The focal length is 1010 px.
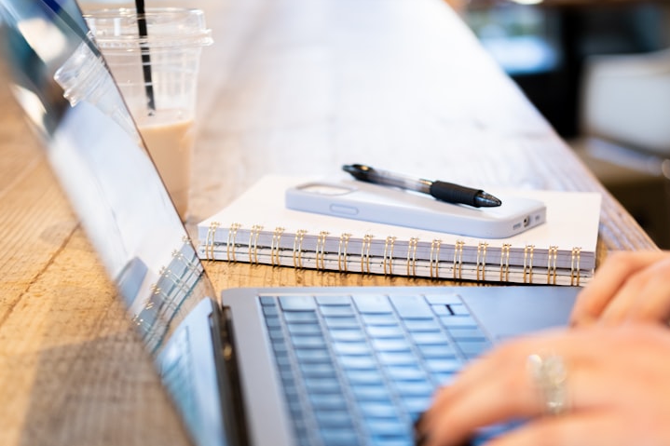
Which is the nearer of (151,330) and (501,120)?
(151,330)

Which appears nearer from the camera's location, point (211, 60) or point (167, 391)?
point (167, 391)

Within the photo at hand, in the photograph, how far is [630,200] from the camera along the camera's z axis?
2159mm

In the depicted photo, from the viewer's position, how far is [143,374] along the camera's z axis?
569 mm

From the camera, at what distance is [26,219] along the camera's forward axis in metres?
0.89

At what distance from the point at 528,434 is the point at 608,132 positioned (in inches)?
105

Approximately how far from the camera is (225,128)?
123 cm

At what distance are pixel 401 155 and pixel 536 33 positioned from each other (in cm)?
332

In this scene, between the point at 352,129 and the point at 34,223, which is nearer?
the point at 34,223

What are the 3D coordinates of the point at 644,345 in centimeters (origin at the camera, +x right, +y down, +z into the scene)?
(14, 6, 45)

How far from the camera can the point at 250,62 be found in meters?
1.68

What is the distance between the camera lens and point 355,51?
1.76 metres

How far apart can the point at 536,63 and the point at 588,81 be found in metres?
1.01

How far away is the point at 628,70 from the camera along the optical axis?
288 centimetres

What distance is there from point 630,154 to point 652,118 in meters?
0.21

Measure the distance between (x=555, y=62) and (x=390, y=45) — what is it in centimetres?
231

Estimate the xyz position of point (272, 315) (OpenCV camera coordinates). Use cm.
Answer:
(-4, 6, 62)

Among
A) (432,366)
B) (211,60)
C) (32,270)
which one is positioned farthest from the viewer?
(211,60)

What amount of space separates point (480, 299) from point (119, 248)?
235 millimetres

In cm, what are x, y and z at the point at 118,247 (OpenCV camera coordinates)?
(-12, 1, 58)

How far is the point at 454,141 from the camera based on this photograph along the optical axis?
1.13 m

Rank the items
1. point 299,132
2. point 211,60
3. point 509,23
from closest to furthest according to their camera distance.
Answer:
point 299,132 < point 211,60 < point 509,23

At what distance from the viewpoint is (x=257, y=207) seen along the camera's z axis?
82cm
